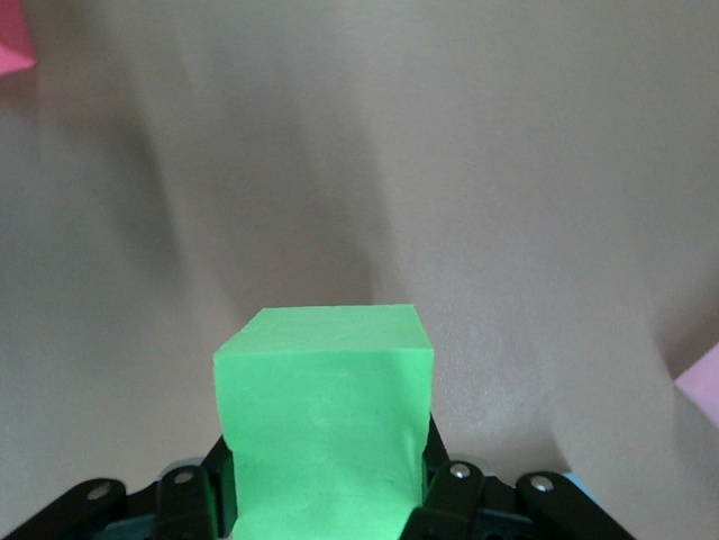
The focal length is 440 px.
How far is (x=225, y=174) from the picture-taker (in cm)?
22.6

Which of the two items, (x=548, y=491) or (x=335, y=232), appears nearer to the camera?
(x=548, y=491)

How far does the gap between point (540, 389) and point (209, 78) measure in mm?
239

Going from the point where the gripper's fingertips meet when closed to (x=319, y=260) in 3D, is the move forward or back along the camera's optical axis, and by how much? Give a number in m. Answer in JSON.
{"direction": "forward", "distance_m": 0.066}

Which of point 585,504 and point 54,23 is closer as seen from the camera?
point 585,504

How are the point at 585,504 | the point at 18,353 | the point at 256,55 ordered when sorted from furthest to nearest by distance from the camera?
1. the point at 18,353
2. the point at 256,55
3. the point at 585,504

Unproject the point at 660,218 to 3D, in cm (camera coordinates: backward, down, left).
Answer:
(-22.4, -2.7, -15.5)

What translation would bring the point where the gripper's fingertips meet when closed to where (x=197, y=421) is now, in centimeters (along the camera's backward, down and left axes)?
(-7.7, 2.3, 8.1)

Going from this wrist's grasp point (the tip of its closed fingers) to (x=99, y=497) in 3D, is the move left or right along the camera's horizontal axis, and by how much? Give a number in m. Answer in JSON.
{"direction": "left", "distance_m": 0.051}

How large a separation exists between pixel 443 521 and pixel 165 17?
0.25 m

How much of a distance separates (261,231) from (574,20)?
19.1 cm

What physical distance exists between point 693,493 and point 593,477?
55 mm

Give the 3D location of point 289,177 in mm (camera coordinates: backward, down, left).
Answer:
(-226, -49, 38)

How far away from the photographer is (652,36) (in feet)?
0.71

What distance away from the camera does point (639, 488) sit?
238 mm

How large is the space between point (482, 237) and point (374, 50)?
11.0 cm

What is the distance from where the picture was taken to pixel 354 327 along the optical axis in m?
0.14

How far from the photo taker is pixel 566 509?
0.317 ft

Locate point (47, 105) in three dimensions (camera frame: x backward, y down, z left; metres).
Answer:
(-0.223, -0.086, 0.163)

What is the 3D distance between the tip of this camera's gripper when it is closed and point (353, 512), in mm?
46

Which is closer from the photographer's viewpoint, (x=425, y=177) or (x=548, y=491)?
(x=548, y=491)

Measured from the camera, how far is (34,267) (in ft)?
0.77

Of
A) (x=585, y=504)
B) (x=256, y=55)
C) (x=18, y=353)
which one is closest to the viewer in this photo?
(x=585, y=504)

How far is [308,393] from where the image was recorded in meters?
0.12

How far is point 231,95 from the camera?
221 millimetres

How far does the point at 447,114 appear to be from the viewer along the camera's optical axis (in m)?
0.22

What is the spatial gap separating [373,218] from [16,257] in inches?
7.67
